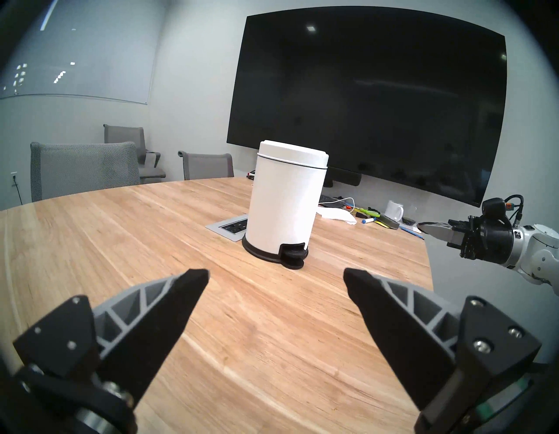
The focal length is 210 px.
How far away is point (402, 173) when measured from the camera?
106.0cm

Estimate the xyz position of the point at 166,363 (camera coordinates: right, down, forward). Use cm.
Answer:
(-13.6, 17.9, 22.7)

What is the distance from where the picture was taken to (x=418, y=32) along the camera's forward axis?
2.838 ft

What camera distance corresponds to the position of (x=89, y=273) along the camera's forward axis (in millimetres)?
328

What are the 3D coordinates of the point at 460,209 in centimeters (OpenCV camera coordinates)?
(100.1, -3.4, 103.9)

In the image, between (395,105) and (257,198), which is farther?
(395,105)

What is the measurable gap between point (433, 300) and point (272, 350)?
27.2 centimetres

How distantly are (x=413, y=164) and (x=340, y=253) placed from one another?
0.747m

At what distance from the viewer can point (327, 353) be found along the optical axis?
292mm

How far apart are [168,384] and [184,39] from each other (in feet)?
8.708

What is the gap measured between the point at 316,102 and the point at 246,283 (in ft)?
3.866

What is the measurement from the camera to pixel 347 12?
39.97 inches

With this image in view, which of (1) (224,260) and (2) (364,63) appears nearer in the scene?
(1) (224,260)

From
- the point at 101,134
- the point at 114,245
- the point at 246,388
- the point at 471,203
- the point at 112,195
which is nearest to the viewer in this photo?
the point at 246,388

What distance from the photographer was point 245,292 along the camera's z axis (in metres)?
0.384

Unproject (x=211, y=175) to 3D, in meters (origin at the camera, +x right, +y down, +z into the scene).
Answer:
(-0.430, -0.257, 1.347)

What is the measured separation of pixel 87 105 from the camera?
1.708 metres

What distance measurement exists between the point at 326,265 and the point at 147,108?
2.752 m

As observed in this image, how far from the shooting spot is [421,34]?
2.825 feet

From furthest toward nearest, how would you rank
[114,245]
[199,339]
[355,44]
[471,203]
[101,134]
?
[101,134], [355,44], [471,203], [114,245], [199,339]

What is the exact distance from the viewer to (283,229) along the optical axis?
48.4cm

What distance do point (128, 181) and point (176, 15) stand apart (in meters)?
2.270

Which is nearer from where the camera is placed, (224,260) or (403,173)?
(224,260)
